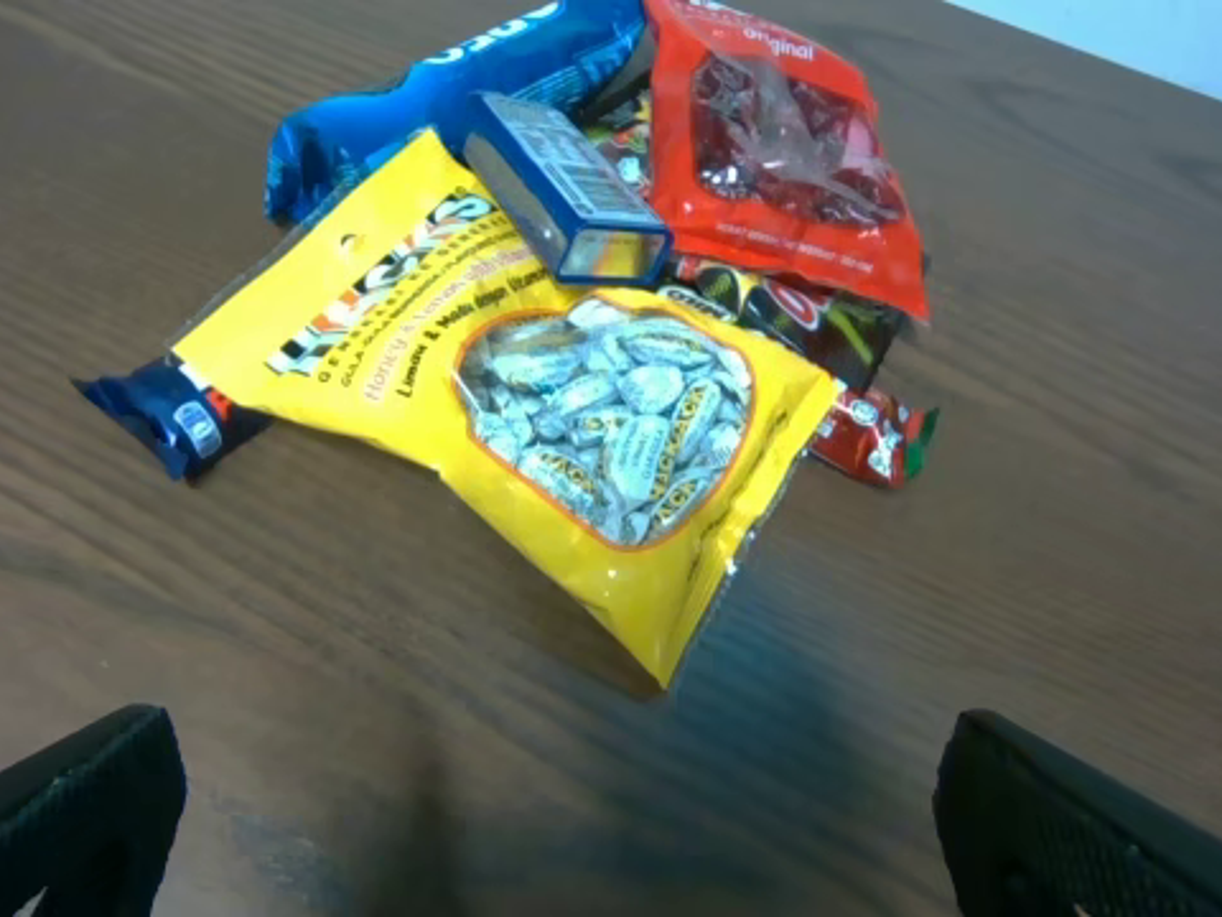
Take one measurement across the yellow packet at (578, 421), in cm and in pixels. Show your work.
True size ≈ 15.4 cm
Edge pixels: (300, 242), (749, 532)
Size in the image = √((749 - 300)² + (532 - 242)²) = 535 px
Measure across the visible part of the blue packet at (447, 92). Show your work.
True size ≈ 2.9 cm
Edge pixels: (432, 56), (466, 136)
Size in the image = √((466 - 432)² + (136 - 56)²) = 87 px
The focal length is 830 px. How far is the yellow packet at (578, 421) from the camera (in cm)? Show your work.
Distance from the camera = focal length × true size / size in the image = 830 × 15.4 / 535 = 23.9 cm
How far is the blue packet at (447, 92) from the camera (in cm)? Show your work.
Distance from the camera = focal length × true size / size in the image = 830 × 2.9 / 87 = 27.7 cm
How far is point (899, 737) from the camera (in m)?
0.220
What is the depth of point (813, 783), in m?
0.208
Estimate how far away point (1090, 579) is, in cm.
26.2
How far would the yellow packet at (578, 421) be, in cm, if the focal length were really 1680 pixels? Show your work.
Distance from the camera = focal length × true size / size in the image = 1680 × 15.4 / 535 = 48.4 cm
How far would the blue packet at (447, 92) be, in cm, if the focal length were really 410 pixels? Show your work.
Distance from the camera = focal length × true size / size in the image = 410 × 2.9 / 87 = 13.7 cm
